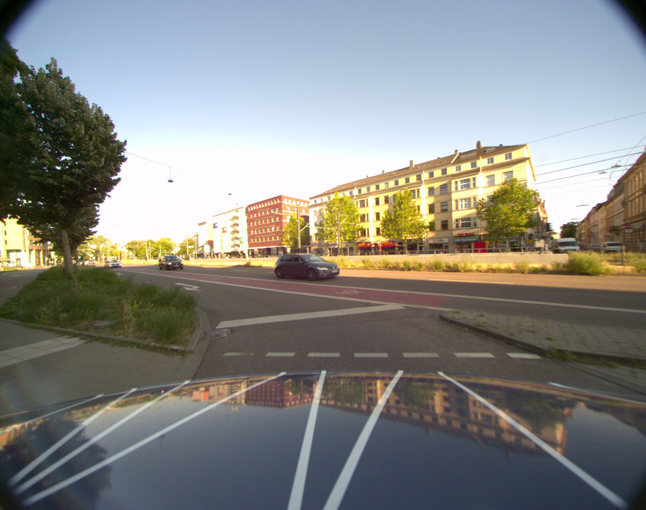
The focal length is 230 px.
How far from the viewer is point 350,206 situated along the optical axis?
4791 centimetres

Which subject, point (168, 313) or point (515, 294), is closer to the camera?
point (168, 313)

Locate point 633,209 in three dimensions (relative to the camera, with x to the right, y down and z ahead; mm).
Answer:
(50973, -7891, 37444)

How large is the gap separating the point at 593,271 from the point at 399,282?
7377 mm

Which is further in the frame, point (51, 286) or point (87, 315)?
point (51, 286)

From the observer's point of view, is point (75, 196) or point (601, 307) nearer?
point (601, 307)

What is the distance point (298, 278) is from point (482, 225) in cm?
3949

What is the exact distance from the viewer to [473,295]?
7.22 m

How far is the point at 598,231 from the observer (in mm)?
67821

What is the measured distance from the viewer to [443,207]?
4831cm

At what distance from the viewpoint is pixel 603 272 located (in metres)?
9.03

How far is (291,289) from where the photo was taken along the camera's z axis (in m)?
10.1

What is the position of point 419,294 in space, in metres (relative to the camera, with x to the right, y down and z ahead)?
(3.37, 1.29, 8.00)

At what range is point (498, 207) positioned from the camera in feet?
101

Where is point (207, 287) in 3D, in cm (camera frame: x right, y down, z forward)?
(-631, 160, 1225)

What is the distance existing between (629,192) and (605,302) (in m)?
57.6

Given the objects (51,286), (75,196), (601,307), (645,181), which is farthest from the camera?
(645,181)

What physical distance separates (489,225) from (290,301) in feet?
140

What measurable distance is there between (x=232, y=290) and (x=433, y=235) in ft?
139

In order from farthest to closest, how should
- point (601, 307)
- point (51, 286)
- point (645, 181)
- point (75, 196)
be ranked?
point (645, 181)
point (51, 286)
point (75, 196)
point (601, 307)

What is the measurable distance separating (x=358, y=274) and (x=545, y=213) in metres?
98.3

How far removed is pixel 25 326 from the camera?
518 cm

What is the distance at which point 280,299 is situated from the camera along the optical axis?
27.1 feet
